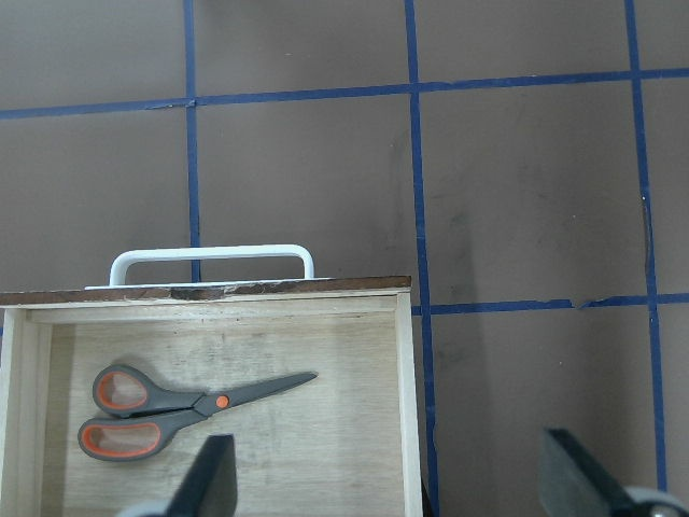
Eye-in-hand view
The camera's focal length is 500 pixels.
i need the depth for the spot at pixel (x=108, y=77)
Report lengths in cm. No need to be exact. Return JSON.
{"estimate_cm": 55}

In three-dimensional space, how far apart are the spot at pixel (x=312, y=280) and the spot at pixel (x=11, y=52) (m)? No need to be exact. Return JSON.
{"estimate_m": 0.46}

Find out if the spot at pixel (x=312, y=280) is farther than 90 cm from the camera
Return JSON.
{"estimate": false}

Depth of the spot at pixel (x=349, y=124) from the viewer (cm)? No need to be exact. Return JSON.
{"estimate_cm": 54}

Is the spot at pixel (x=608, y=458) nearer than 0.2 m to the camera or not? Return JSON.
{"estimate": false}

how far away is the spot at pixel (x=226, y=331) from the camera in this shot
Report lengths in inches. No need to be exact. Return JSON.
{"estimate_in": 17}

